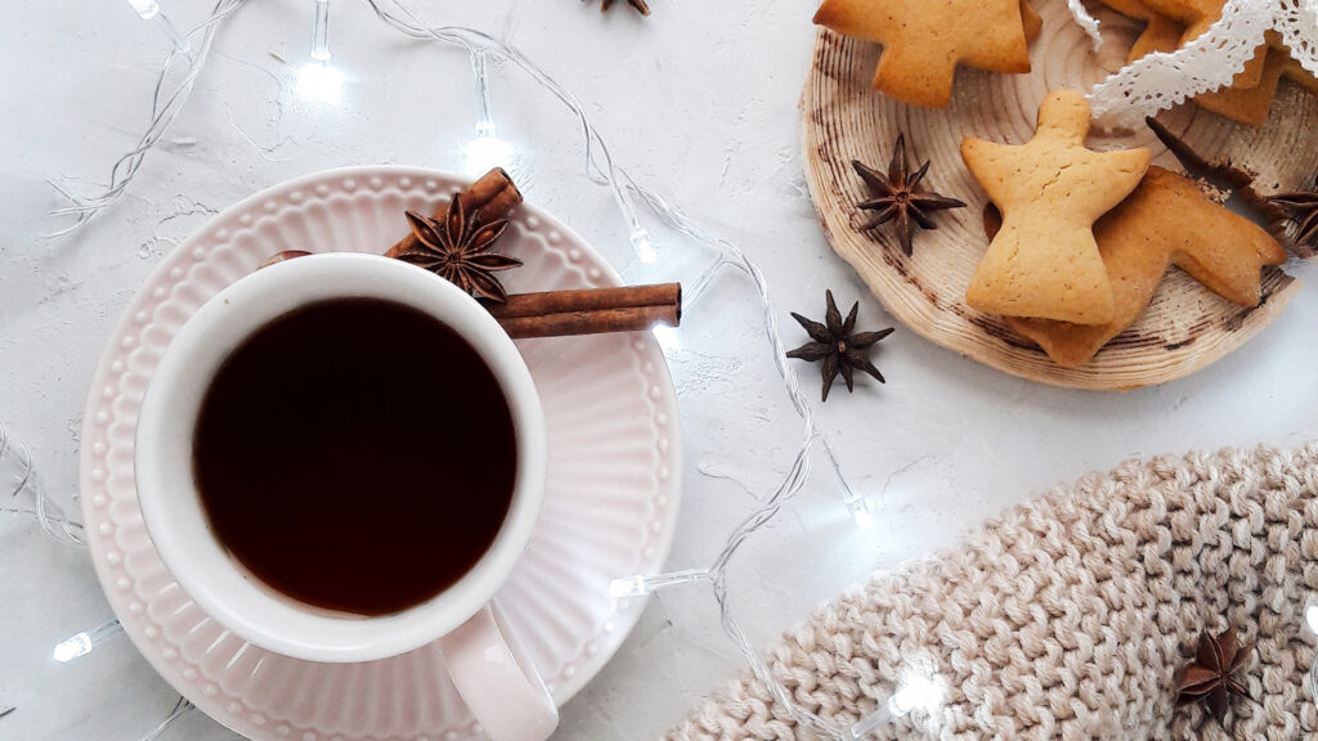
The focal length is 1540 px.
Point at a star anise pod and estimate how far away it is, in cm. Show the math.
Position in the image: (460, 251)
Edge pixels: (407, 218), (506, 292)
Size in the image = sqrt((506 - 407)^2 + (292 - 218)^2) = 124 px
Actual size ≈ 2.9 cm
Depth = focal length * actual size / size in the image = 1540 * 2.9 / 124 = 36.0 cm
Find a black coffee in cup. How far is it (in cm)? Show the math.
Position in the image: (355, 457)
Edge pixels: (201, 414), (511, 498)
Size in the image = sqrt((511 - 201)^2 + (498 - 414)^2) = 321 px
Actual size ≈ 7.3 cm
Depth = focal length * actual size / size in the image = 1540 * 7.3 / 321 = 35.0 cm
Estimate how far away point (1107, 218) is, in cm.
40.7
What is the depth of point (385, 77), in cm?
40.8
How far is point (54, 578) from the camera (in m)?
0.394
